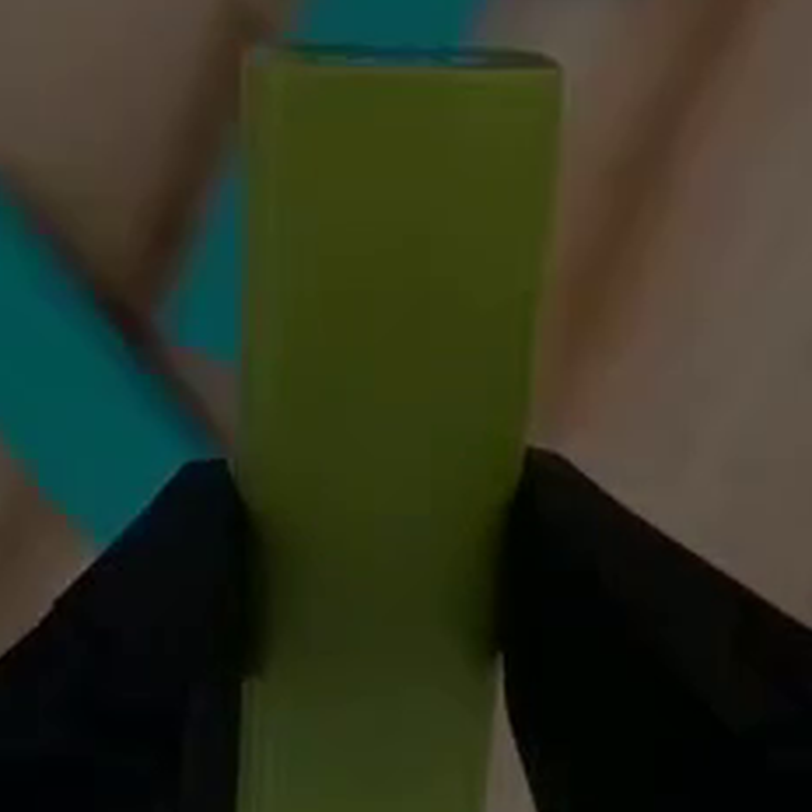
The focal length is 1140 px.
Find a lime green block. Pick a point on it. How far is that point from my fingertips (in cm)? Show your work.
Where the fingertips would meet: at (375, 513), depth: about 11.0 cm
Lime green block: at (397, 134), depth: about 8.0 cm
Forward = object depth - fingertip depth = 8.0 - 11.0 = -3.0 cm
Right of the fingertips: about -0.1 cm
Down from the fingertips: about -3.2 cm
Distance = sqrt(forward^2 + right^2 + down^2) = sqrt((-3.0)^2 + (-0.1)^2 + (-3.2)^2) = 4.4 cm
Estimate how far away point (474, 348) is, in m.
0.09
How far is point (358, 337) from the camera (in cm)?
8.4
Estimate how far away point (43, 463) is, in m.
0.17
